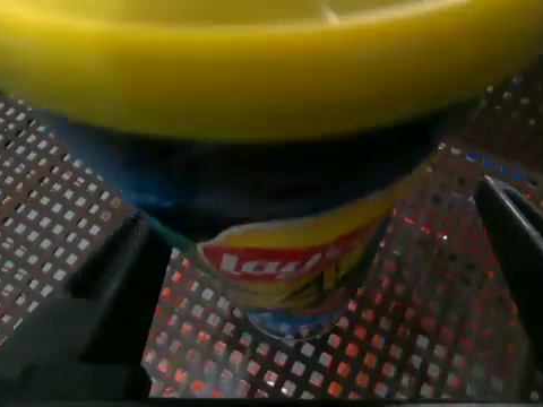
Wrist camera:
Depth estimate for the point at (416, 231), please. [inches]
9.4 in.

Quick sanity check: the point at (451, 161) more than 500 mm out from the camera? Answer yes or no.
No.

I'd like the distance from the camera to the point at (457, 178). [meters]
0.255 m.

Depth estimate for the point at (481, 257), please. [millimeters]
230 mm.

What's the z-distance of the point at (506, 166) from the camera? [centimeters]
25.3 cm.

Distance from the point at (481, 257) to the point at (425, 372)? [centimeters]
8.2 cm.

